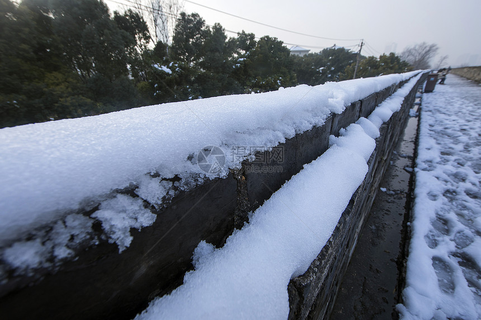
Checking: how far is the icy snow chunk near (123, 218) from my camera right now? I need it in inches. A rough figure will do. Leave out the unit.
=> 18
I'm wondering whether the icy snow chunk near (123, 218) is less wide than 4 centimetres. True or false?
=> False
